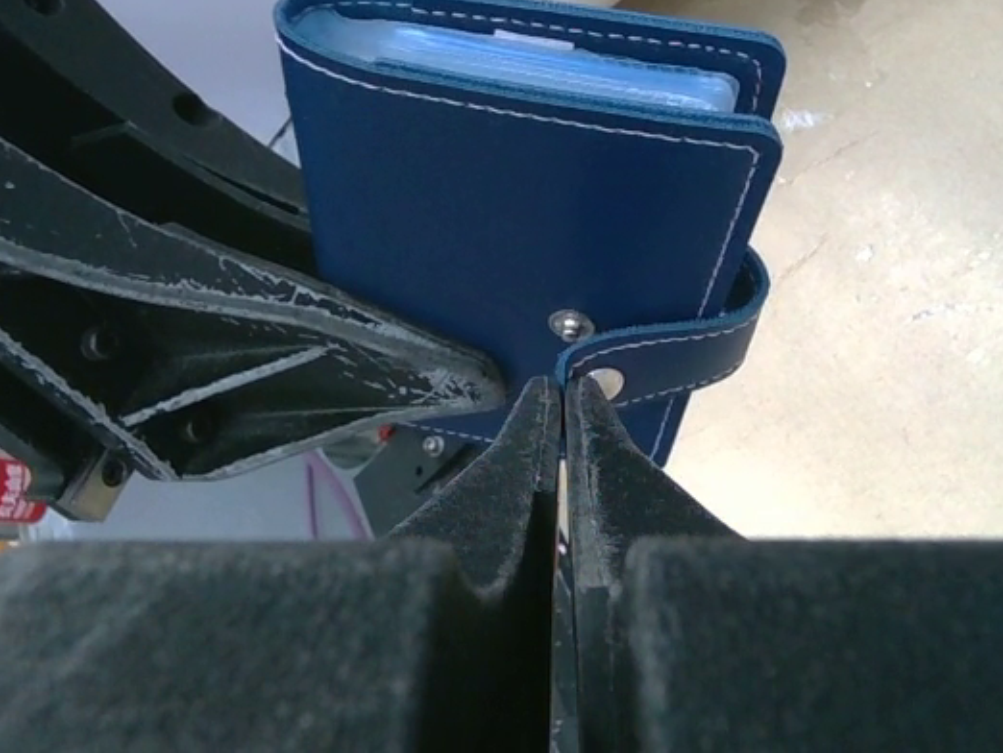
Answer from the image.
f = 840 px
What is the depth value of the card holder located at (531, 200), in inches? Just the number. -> 5.2
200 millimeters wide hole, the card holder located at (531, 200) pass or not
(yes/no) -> Yes.
